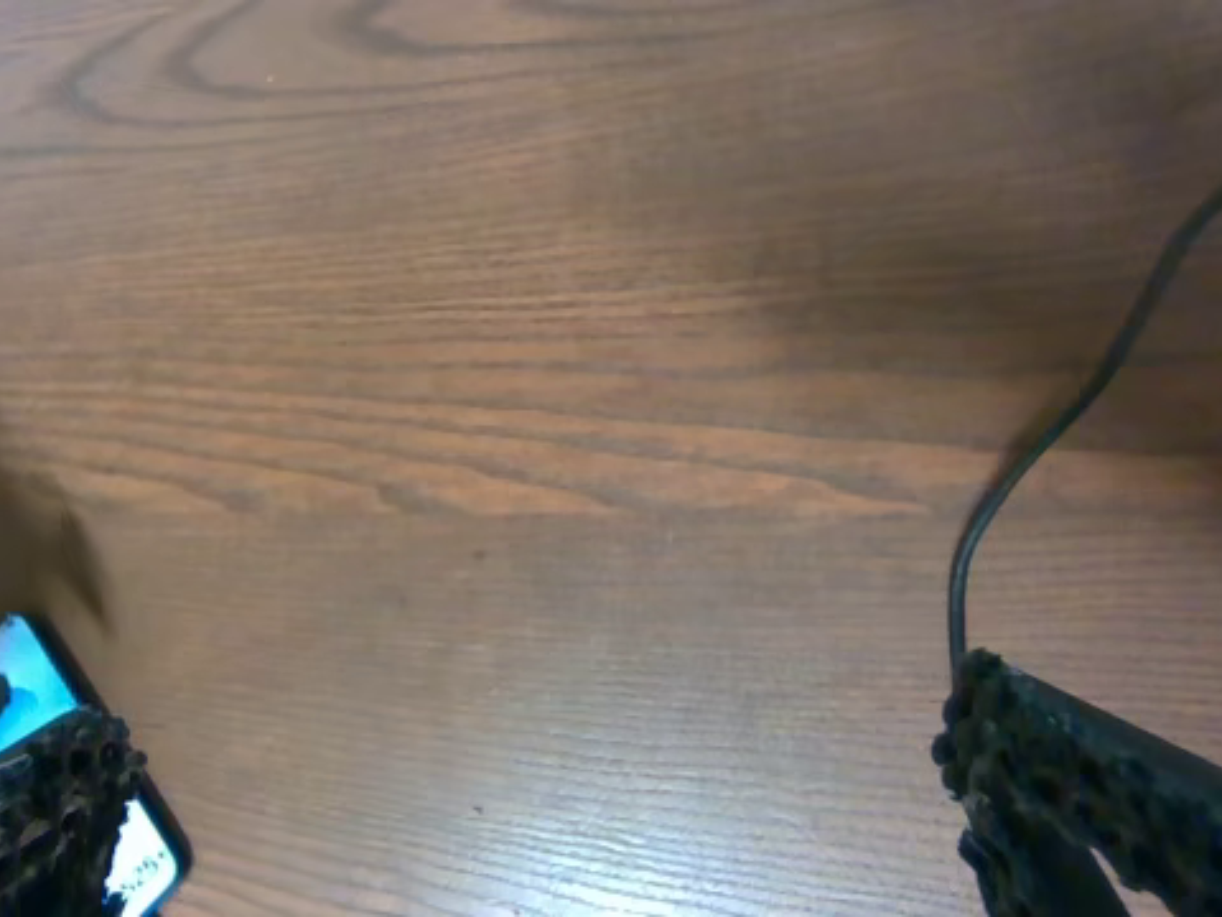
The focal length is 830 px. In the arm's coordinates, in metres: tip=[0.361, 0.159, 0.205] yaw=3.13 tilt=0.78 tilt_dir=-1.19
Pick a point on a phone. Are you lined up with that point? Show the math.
Phone: pixel (26, 653)
Where the gripper would land if lowered straight down: (718, 712)
Error right in the picture ≈ -0.315 m
Error up in the picture ≈ 0.020 m
Picture right, in the arm's axes = (cos(yaw), sin(yaw)) = (cos(3.13), sin(3.13)) = (-1.000, 0.012)
Picture up, in the arm's axes = (-sin(yaw), cos(yaw)) = (-0.012, -1.000)
Move = error right × picture right + error up × picture up = -0.315 × (-1.000, 0.012) + 0.020 × (-0.012, -1.000) = (0.315, -0.024) m
New position = tip + move = (0.361, 0.159) + (0.315, -0.024) = (0.676, 0.135) m
Distance to move = √(0.315² + (-0.024)²) = 0.316 m
Lined up (within 0.02 m)? 0.316 ≥ 0.02, so no
